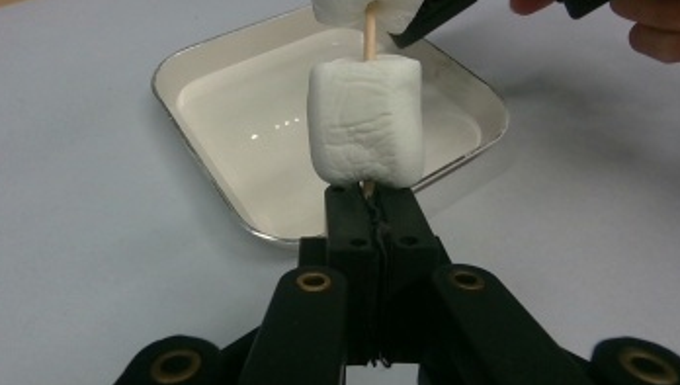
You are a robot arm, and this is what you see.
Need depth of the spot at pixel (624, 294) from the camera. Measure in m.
0.181 m
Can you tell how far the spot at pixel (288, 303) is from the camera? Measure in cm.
6.7 cm
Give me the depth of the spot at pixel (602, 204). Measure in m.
0.209 m
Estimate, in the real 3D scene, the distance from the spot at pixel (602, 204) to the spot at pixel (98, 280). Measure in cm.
23.5 cm
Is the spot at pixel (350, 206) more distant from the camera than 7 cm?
yep
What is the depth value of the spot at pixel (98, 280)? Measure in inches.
6.9 in
